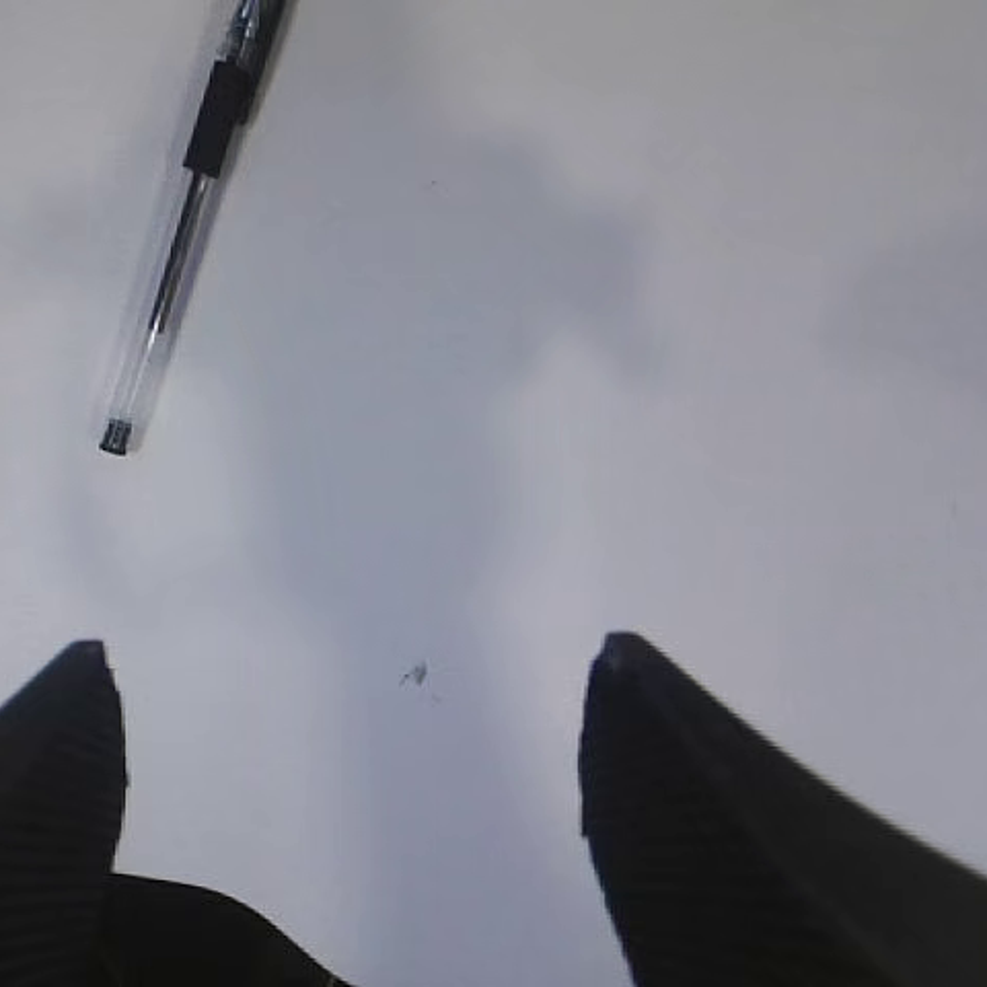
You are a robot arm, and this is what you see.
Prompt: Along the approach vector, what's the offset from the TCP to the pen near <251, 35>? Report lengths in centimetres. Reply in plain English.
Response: Along where the gripper points, the separation between its tips and the pen near <251, 35> is 19.6 centimetres.

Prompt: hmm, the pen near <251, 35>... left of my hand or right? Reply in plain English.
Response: Aligning the TCP with the pen near <251, 35> requires a shift to the left.

